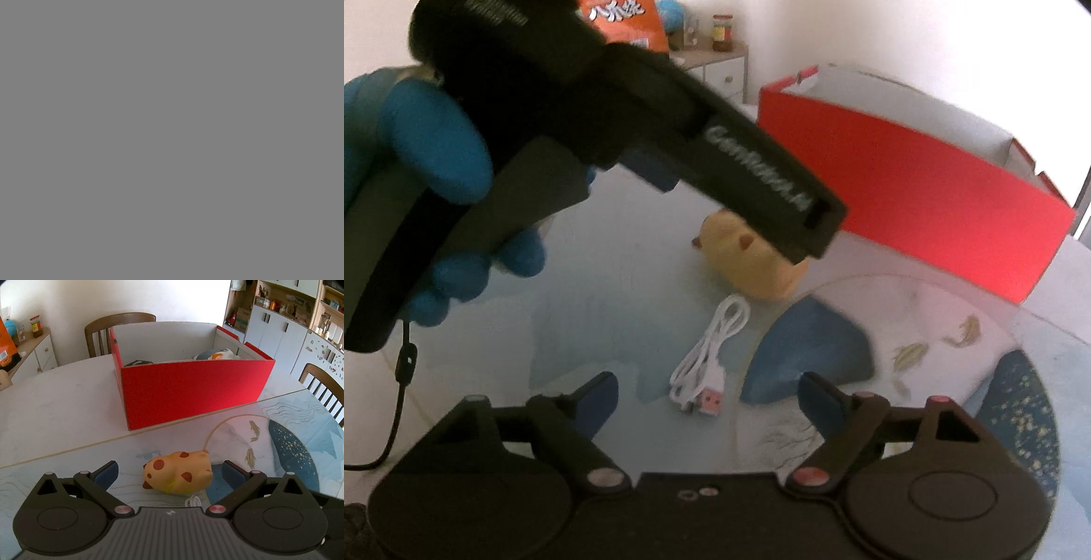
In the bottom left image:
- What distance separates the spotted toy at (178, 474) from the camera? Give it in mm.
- 154 millimetres
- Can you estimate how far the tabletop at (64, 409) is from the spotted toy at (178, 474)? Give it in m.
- 0.250 metres
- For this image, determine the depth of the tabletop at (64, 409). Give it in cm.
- 26.2 centimetres
